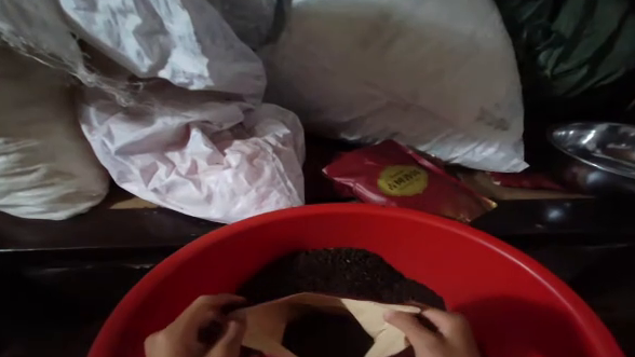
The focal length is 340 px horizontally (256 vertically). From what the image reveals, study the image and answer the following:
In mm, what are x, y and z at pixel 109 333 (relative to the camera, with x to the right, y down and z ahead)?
(-256, 247, 381)

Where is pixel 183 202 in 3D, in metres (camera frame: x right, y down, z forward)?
(-0.267, 0.066, 0.694)

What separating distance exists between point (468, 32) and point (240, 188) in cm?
67.1

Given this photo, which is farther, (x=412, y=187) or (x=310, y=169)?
(x=310, y=169)

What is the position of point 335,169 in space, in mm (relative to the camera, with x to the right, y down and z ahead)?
(40, -22, 756)

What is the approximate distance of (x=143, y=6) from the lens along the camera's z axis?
470 millimetres

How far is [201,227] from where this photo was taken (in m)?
0.720

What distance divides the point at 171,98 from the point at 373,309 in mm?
622

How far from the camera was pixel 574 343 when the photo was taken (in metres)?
0.405

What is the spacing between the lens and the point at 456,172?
89.2cm

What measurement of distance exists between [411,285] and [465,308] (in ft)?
0.402

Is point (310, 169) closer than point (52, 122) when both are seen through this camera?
No

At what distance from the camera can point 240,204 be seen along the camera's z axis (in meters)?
0.647

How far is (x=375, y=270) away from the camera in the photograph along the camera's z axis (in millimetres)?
640

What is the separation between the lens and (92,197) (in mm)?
737

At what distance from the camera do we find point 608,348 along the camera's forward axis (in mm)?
367

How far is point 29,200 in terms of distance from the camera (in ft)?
2.208

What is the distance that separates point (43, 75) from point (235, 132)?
12.96 inches

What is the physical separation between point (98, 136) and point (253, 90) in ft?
0.992

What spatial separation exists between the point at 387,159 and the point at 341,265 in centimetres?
32.3
